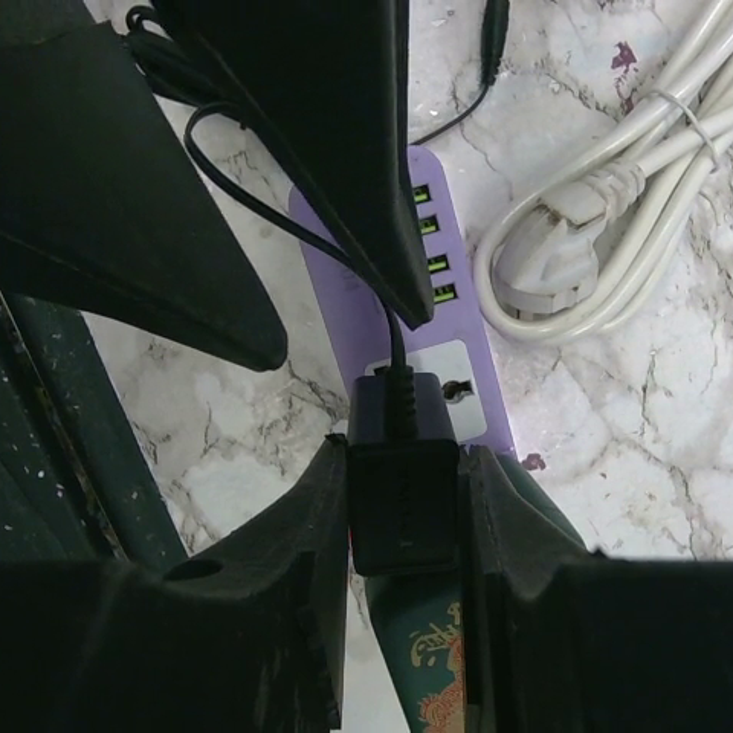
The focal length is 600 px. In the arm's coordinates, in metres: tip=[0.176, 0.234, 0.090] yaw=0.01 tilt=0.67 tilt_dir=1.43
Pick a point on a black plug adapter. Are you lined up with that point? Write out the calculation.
Black plug adapter: pixel (402, 481)
Going straight down, the gripper lands at: (422, 449)
Offset right in the picture: about -0.006 m
Offset up in the picture: about -0.002 m
Picture right, in the arm's axes = (cos(yaw), sin(yaw)) = (cos(0.01), sin(0.01)) = (1.000, 0.010)
Picture up, in the arm's axes = (-sin(yaw), cos(yaw)) = (-0.010, 1.000)
Move = offset right * picture right + offset up * picture up = -0.006 * (1.000, 0.010) + (-0.002) * (-0.010, 1.000) = (-0.006, -0.002) m
Goal = tip + move = (0.176, 0.234) + (-0.006, -0.002) = (0.170, 0.232) m
Distance to move = sqrt((-0.006)^2 + (-0.002)^2) = 0.006 m
Lined up (within 0.02 m)? 0.006 < 0.02, so yes
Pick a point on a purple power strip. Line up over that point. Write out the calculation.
Purple power strip: pixel (449, 347)
Going straight down, the gripper lands at: (422, 449)
Offset right in the picture: about 0.013 m
Offset up in the picture: about 0.018 m
Picture right, in the arm's axes = (cos(yaw), sin(yaw)) = (cos(0.01), sin(0.01)) = (1.000, 0.010)
Picture up, in the arm's axes = (-sin(yaw), cos(yaw)) = (-0.010, 1.000)
Move = offset right * picture right + offset up * picture up = 0.013 * (1.000, 0.010) + 0.018 * (-0.010, 1.000) = (0.013, 0.018) m
Goal = tip + move = (0.176, 0.234) + (0.013, 0.018) = (0.189, 0.252) m
Distance to move = sqrt(0.013^2 + 0.018^2) = 0.022 m
Lined up to begin with (within 0.02 m)? 0.022 >= 0.02, so no
